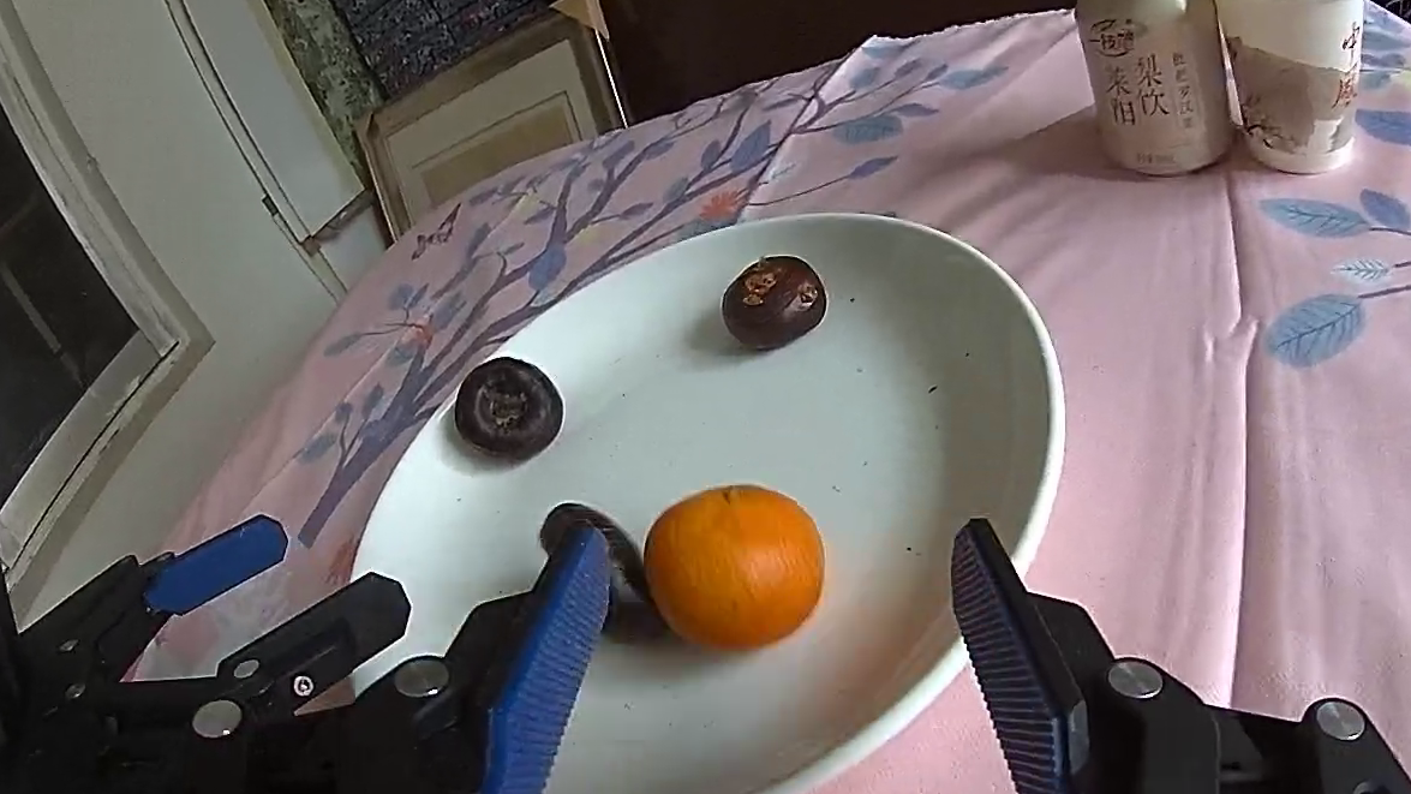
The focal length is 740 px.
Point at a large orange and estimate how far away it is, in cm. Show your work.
Pixel: (734, 561)
Edge pixels: (649, 583), (822, 551)
Size in pixels = sqrt((822 - 649)^2 + (583 - 551)^2) = 176 px
True size ≈ 4.6 cm
Distance from the camera = focal length * true size / size in pixels = 740 * 4.6 / 176 = 19.3 cm
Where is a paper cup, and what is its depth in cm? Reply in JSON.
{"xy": [1289, 3], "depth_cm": 20.2}
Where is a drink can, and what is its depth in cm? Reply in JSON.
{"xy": [1148, 25], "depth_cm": 25.0}
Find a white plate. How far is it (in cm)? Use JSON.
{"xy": [914, 416], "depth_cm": 23.8}
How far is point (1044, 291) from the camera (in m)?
0.267
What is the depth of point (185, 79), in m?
1.011
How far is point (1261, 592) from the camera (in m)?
0.148
